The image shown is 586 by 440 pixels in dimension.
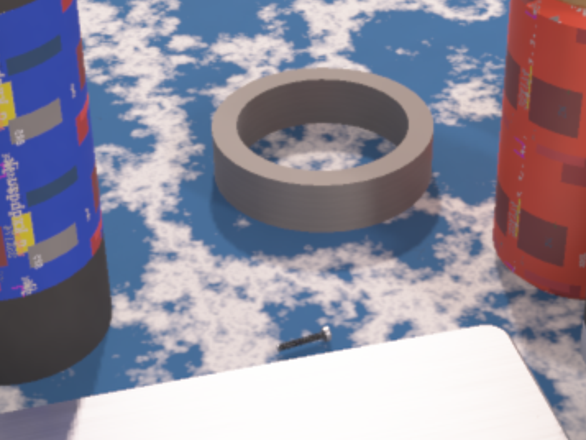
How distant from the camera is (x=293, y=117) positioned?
661 millimetres

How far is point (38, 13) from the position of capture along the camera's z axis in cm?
44.8

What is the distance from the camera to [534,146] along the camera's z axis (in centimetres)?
52.1

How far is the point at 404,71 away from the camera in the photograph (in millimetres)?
704

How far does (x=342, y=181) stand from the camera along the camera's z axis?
0.58 meters

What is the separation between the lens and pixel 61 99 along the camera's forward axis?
0.47m

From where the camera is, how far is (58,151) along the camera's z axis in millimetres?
480

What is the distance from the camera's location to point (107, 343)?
540 millimetres
